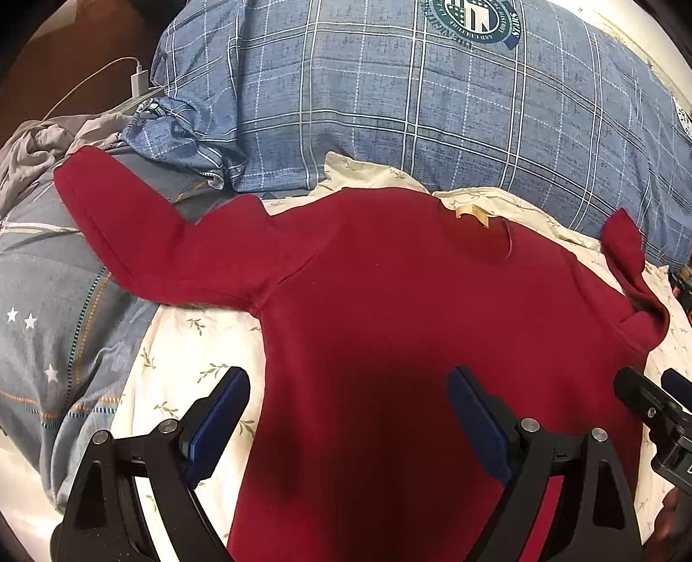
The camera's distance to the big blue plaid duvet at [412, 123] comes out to 32.7 cm.
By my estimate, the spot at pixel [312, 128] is 34.9 cm from the camera.
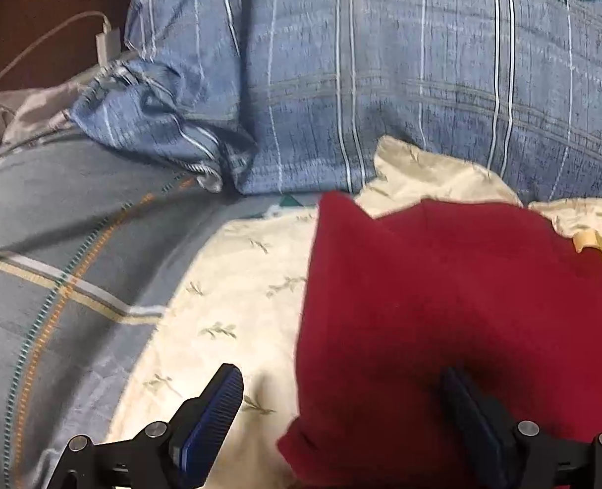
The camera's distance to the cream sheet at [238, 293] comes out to 19.6 cm.
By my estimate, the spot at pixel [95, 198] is 21.8 cm from the camera.
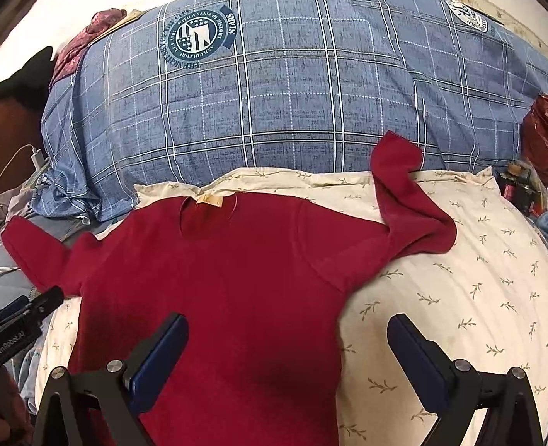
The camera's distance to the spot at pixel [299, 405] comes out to 14.6 cm.
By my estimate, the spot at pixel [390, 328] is 9.6 cm from the camera.
